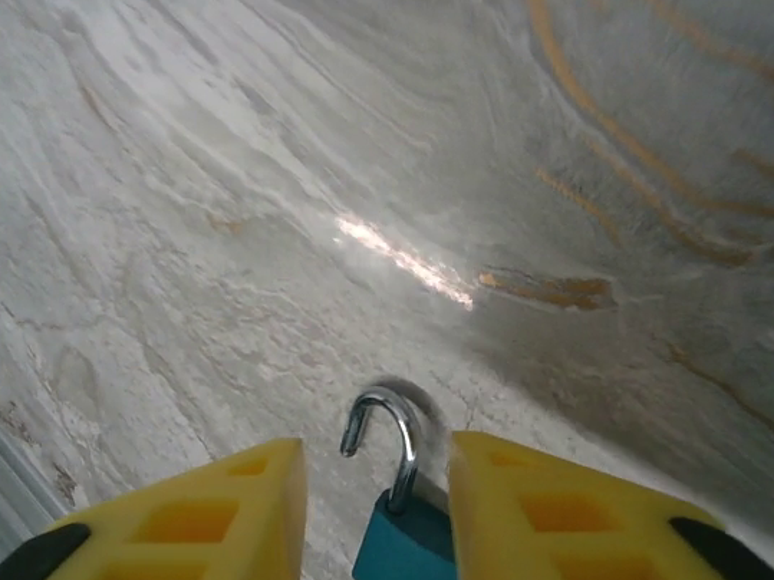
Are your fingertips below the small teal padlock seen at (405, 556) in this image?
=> No.
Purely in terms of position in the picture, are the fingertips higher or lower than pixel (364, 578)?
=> In the picture, the fingertips appear higher than pixel (364, 578).
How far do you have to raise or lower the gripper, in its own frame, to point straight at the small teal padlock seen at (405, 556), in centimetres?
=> Go 3.9 cm down.
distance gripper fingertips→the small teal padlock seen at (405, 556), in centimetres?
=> I'd put it at 4.1 cm.
